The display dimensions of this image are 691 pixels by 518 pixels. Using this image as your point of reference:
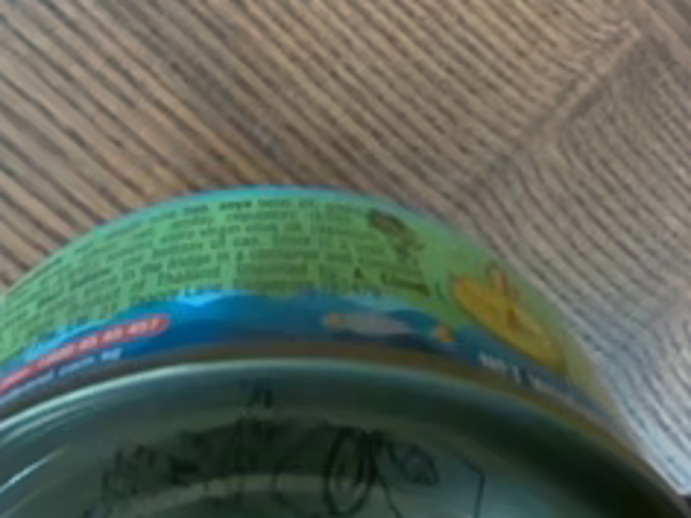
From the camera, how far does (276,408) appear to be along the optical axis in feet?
0.222

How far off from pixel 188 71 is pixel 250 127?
1.1cm

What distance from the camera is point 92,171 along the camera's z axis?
12.4 cm

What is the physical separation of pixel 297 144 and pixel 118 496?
0.069m

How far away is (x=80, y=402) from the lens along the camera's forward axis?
66mm

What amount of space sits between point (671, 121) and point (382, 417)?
91mm

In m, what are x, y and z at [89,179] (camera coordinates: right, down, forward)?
(-0.034, -0.011, 0.124)

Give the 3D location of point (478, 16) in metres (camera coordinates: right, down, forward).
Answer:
(0.018, -0.033, 0.130)

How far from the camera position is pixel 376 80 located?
12.9 cm

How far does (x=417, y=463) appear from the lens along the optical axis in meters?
0.070

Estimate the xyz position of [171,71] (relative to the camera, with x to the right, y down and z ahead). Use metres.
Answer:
(-0.023, -0.025, 0.123)

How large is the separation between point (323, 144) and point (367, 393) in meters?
0.067

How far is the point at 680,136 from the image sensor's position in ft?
0.465

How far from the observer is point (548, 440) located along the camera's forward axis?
71mm

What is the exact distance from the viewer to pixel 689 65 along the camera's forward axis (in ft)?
0.457

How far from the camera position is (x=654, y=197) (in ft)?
0.471

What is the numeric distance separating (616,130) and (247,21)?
0.183ft
